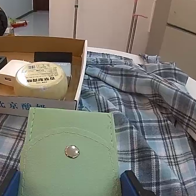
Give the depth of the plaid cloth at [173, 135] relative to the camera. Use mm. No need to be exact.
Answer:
243
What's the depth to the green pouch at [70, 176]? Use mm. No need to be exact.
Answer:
106
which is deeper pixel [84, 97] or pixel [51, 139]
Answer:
pixel [84, 97]
